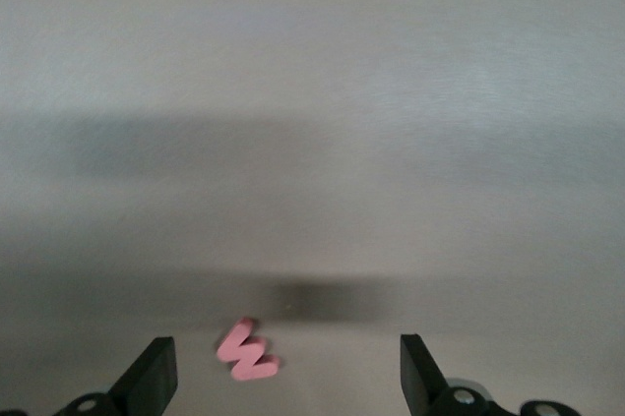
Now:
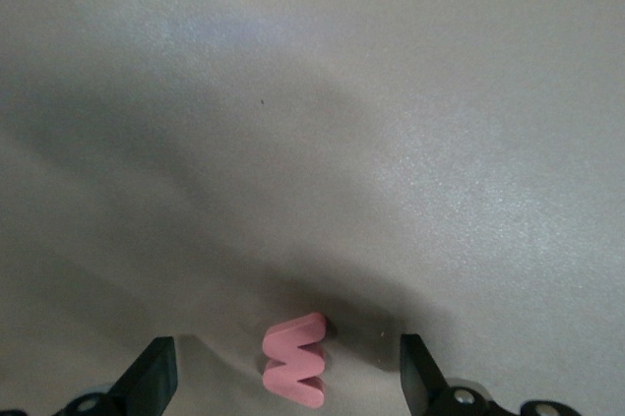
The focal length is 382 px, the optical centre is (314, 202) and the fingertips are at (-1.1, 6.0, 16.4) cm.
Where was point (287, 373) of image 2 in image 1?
[244, 364]
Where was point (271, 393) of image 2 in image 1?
[241, 381]
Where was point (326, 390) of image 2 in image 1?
[278, 360]
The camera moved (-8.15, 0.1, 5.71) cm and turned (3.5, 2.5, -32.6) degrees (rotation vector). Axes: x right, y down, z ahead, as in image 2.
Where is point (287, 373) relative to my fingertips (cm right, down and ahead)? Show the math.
In image 1: (244, 364)
Lens distortion: small
Corrected for the turn = (244, 364) rotated by (-3.5, -2.5, 32.6) degrees = (139, 322)
Shift in x = 139 - 287 = -148 px
Pixels from centre = 139 - 314 = -175 px
Depth = (focal length × move right - pixels from centre × move ahead) / shift = (382 × (-8.15) - (-175) × 5.71) / (-148) = (-3113.3 - (-999.25)) / (-148) = -2114.05 / (-148) = 14.3 cm
Right of the camera = (x - centre x) × depth / focal length = (287 - 314) × 14.3 / 382 = -1.0 cm
Down from the camera = (y - centre y) × depth / focal length = (373 - 202) × 14.3 / 382 = 6.4 cm
Offset = (right, down, depth) - fingertips = (-1.0, 6.4, 14.3) - (-1.1, 6.0, 16.4) = (0.1, 0.4, -2.1) cm
Is that point where the fingertips would close? yes
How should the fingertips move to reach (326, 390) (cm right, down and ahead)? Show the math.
In image 1: (278, 360)
Lens distortion: small
Corrected for the turn = (278, 360) rotated by (-3.5, -2.5, 32.6) degrees = (172, 337)
Shift in x = 172 - 326 = -154 px
Pixels from centre = 172 - 314 = -142 px
Depth = (focal length × move right - pixels from centre × move ahead) / shift = (382 × (-8.15) - (-142) × 5.71) / (-154) = (-3113.3 - (-810.82)) / (-154) = -2302.48 / (-154) = 15.0 cm
Right of the camera = (x - centre x) × depth / focal length = (326 - 314) × 15.0 / 382 = 0.5 cm
Down from the camera = (y - centre y) × depth / focal length = (390 - 202) × 15.0 / 382 = 7.4 cm
Offset = (right, down, depth) - fingertips = (0.5, 7.4, 15.0) - (-1.1, 6.0, 16.4) = (1.6, 1.4, -1.4) cm
Is that point where the fingertips would close? maybe
